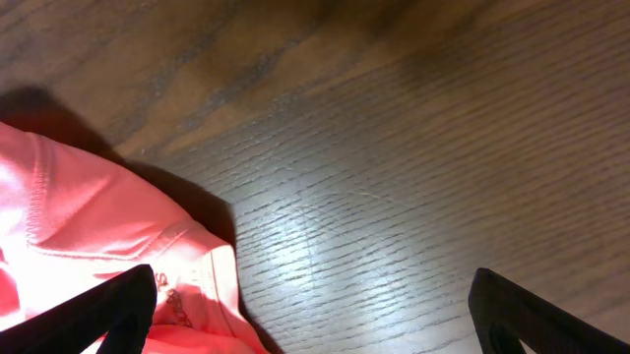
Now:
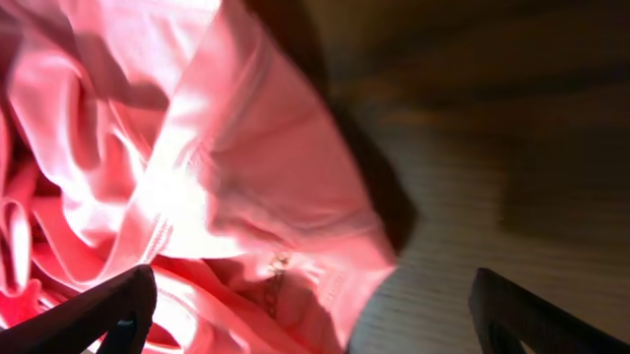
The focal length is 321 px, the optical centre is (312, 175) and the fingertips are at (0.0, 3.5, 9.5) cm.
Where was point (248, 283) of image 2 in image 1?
[159, 312]
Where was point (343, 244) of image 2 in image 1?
[168, 252]
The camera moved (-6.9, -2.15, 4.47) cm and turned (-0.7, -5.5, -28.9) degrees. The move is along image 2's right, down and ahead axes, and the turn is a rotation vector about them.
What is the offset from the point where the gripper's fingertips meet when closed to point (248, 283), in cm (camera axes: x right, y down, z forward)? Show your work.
Match in image 1: (159, 312)
Lens distortion: small
Corrected for the turn = (159, 312) rotated by (0.7, 5.5, 28.9) degrees = (152, 222)
Disparity in x = 152 − 248 = -96 px
Pixels from centre = 152 − 312 = -160 px
Depth = (focal length × move right − pixels from centre × move ahead) / disparity = (321 × (-6.9) − (-160) × 4.47) / (-96) = (-2214.9 − (-715.2)) / (-96) = -1499.7 / (-96) = 15.6 cm
Right of the camera = (x − centre x) × depth / focal length = (248 − 312) × 15.6 / 321 = -3.1 cm
Down from the camera = (y − centre y) × depth / focal length = (283 − 175) × 15.6 / 321 = 5.2 cm
From the fingertips = (right, down, depth) − fingertips = (-3.1, 5.2, 15.6) − (0.0, 3.5, 9.5) = (-3.1, 1.7, 6.1) cm
Between the fingers? no
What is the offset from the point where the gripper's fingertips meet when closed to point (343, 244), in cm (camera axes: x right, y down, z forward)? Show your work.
Match in image 1: (168, 252)
Lens distortion: small
Corrected for the turn = (168, 252) rotated by (0.7, 5.5, 28.9) degrees = (185, 177)
Disparity in x = 185 − 343 = -158 px
Pixels from centre = 185 − 312 = -127 px
Depth = (focal length × move right − pixels from centre × move ahead) / disparity = (321 × (-6.9) − (-127) × 4.47) / (-158) = (-2214.9 − (-567.69)) / (-158) = -1647.21 / (-158) = 10.4 cm
Right of the camera = (x − centre x) × depth / focal length = (343 − 312) × 10.4 / 321 = 1.0 cm
Down from the camera = (y − centre y) × depth / focal length = (244 − 175) × 10.4 / 321 = 2.2 cm
From the fingertips = (right, down, depth) − fingertips = (1.0, 2.2, 10.4) − (0.0, 3.5, 9.5) = (1.0, -1.3, 0.9) cm
Between the fingers? maybe
